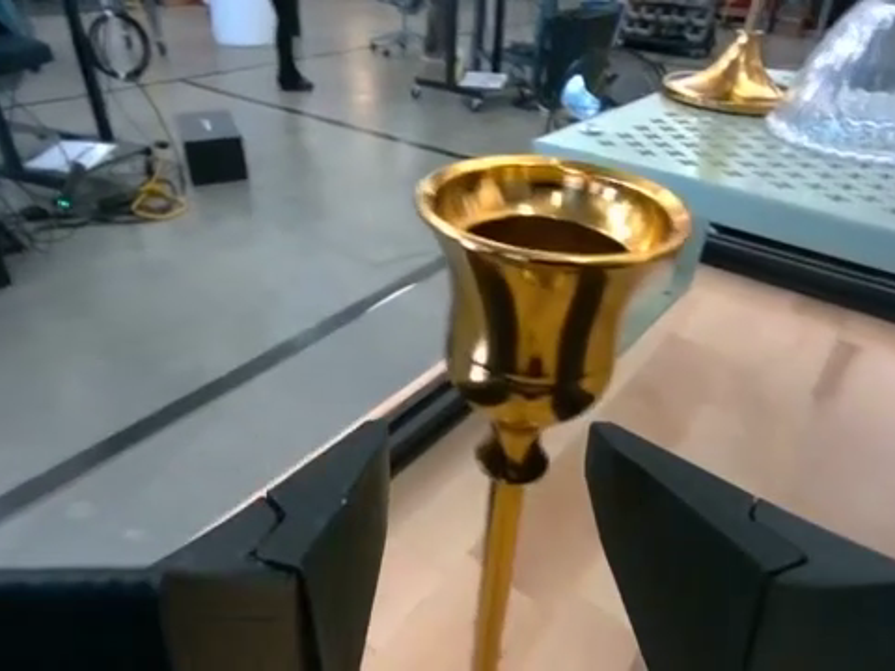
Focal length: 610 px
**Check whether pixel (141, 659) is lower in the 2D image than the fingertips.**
yes

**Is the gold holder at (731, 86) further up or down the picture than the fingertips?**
up

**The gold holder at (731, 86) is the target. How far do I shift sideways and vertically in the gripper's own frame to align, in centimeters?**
12.9 right / 7.2 up

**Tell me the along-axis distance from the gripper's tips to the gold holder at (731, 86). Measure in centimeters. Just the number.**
21.2

